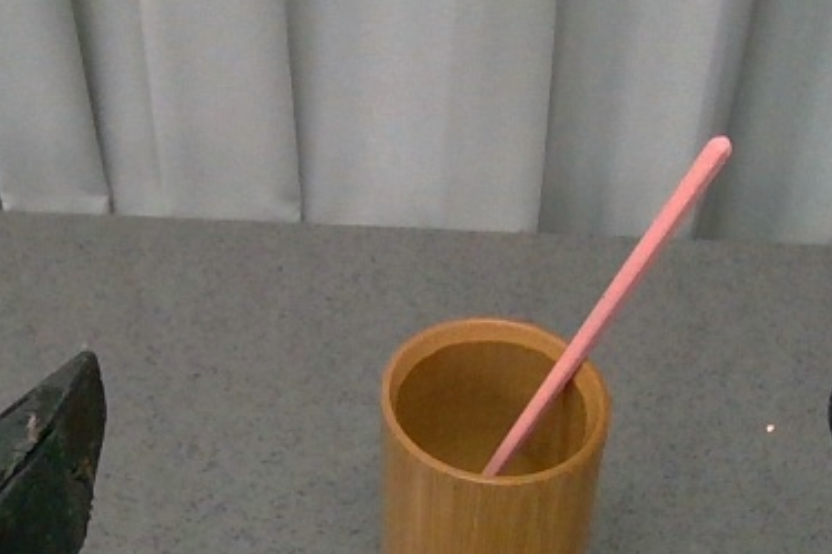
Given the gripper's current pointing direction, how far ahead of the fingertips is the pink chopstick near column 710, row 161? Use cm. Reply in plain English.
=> For the fingertips to be even with the pink chopstick near column 710, row 161, the arm must advance 19 cm.
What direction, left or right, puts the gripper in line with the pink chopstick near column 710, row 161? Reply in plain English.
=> The side of the gripper that the pink chopstick near column 710, row 161 is on is the right.
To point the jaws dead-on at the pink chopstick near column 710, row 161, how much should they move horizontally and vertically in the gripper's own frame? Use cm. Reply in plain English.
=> In the end effector's frame, pointing the fingers straight at the pink chopstick near column 710, row 161 calls for a shift of 10 cm to the right and 8 cm down.
